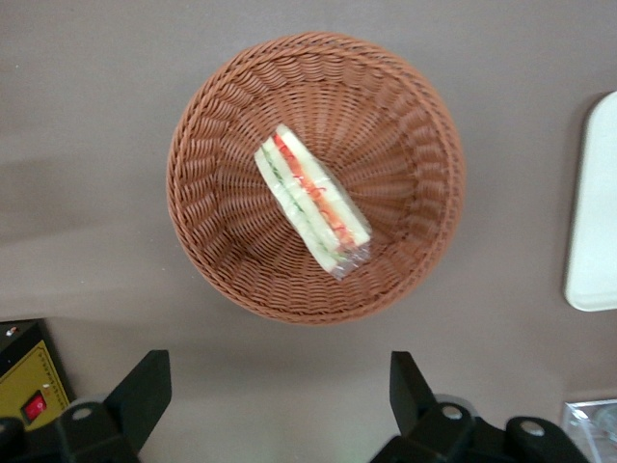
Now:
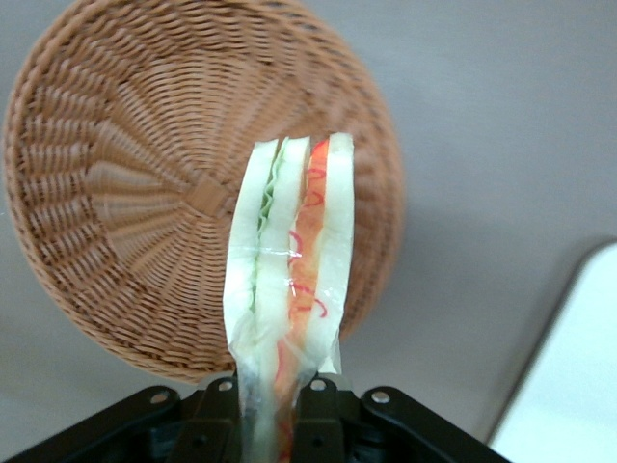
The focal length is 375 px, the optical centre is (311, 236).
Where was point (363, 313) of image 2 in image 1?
[457, 218]
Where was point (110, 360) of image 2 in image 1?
[277, 338]
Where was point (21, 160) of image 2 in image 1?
[186, 220]
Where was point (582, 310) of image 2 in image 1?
[597, 153]
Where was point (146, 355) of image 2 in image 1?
[317, 314]
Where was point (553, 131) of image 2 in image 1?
[532, 39]
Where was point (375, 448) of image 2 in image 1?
on the gripper
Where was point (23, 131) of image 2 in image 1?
[181, 200]
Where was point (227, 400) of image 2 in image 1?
on the gripper
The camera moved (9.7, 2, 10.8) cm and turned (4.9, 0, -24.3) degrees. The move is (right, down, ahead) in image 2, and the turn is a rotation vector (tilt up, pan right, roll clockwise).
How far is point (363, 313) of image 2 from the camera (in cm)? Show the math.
Same point in image 1: (457, 218)
Lens distortion: small
Without the rotation = (457, 218) rotated by (-4.9, 0, 24.3) degrees = (446, 311)
Parallax in x = 446 - 363 = 83 px
Pixels from centre = 446 - 311 = 135 px
Depth = (focal length * move right - pixels from centre * move ahead) / parallax = (375 * 9.7 - 135 * 10.8) / 83 = (3637.5 - 1458) / 83 = 2179.5 / 83 = 26.3 cm
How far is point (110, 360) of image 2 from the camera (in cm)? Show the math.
Same point in image 1: (277, 338)
Lens distortion: small
Without the rotation = (277, 338) rotated by (-4.9, 0, 24.3) degrees = (229, 348)
Parallax in x = 229 - 110 = 119 px
Pixels from centre = 229 - 311 = -82 px
Depth = (focal length * move right - pixels from centre * move ahead) / parallax = (375 * 9.7 - (-82) * 10.8) / 119 = (3637.5 - (-885.6)) / 119 = 4523.1 / 119 = 38.0 cm
